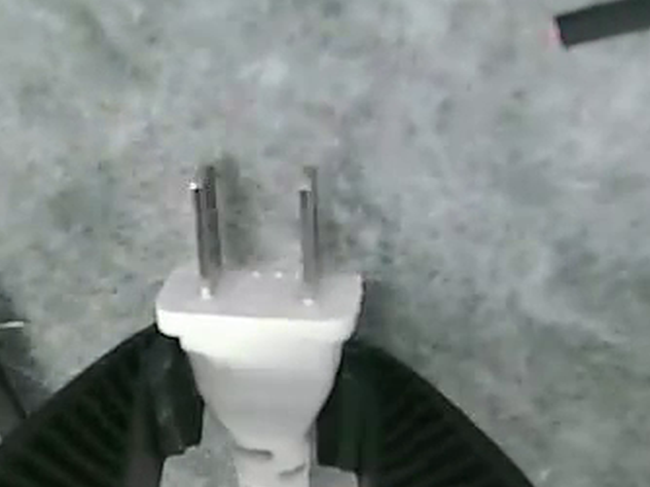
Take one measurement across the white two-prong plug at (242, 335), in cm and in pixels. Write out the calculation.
True size ≈ 2.4 cm
Edges: (158, 314), (337, 360)
Size in pixels = sqrt((337 - 158)^2 + (360 - 314)^2) = 185 px
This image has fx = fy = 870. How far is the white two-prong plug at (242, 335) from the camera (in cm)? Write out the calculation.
Depth = focal length * true size / size in pixels = 870 * 2.4 / 185 = 11.3 cm
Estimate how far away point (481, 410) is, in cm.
12.7
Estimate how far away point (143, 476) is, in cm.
10.3
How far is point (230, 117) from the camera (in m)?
0.11
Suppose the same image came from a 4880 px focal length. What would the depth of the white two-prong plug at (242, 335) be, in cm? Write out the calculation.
Depth = focal length * true size / size in pixels = 4880 * 2.4 / 185 = 63.3 cm
